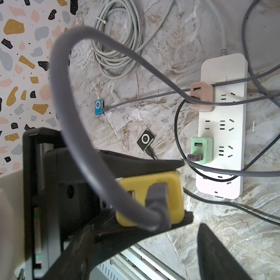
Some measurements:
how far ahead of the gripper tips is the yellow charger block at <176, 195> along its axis 10 millimeters along the approach axis.
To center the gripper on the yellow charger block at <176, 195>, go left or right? That's right.
